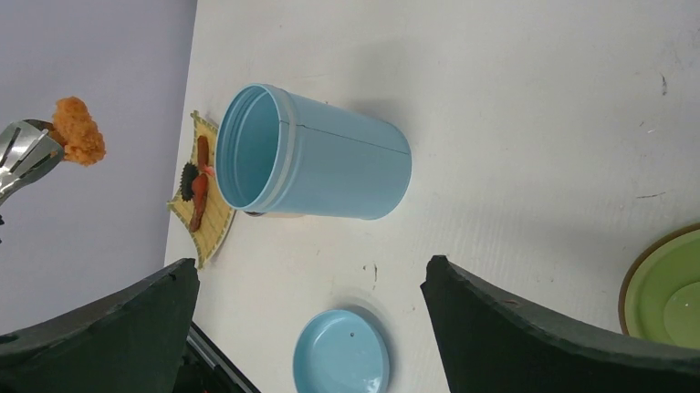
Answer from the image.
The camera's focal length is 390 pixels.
Can you estimate how wide the blue cylinder at pixel (311, 158) actually is, in inches? Just the number. Answer: 3.7
I'd like the distance from the camera to the blue cylinder at pixel (311, 158). [inches] Just the number. Answer: 12.0
The blue cylinder at pixel (311, 158), length end to end, in inches? Just the number. Answer: 7.3
